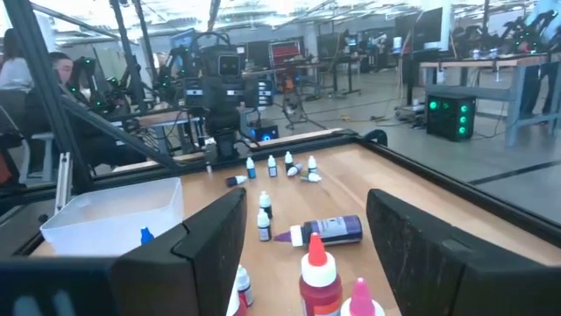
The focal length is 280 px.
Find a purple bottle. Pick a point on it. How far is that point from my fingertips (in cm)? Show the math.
Where the fingertips would meet: at (307, 204), depth ≈ 10.9 cm
Purple bottle: at (339, 229), depth ≈ 37.8 cm
Forward = object depth − fingertip depth = 37.8 − 10.9 = 26.9 cm
Right of the fingertips ≈ 6.9 cm
Down from the fingertips ≈ 7.9 cm
Straight-line distance = √(forward² + right² + down²) = √(26.9² + 6.9² + 7.9²) = 28.9 cm
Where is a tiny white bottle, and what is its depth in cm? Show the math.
Pixel: (264, 222)
Edges: (261, 208), (265, 240)
Span in pixels = √((265 − 261)² + (240 − 208)²) = 32 px
Actual span ≈ 4.8 cm
Distance from the camera = focal length × actual span / span in pixels = 280 × 4.8 / 32 = 42.0 cm
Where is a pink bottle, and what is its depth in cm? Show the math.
Pixel: (320, 280)
Edges: (301, 274), (337, 274)
Span in pixels = 337 − 301 = 36 px
Actual span ≈ 2.7 cm
Distance from the camera = focal length × actual span / span in pixels = 280 × 2.7 / 36 = 21.0 cm
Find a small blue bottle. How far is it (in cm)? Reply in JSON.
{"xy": [250, 165], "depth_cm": 65.5}
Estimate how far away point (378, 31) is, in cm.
470.6
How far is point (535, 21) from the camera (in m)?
2.855
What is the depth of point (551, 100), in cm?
289.4
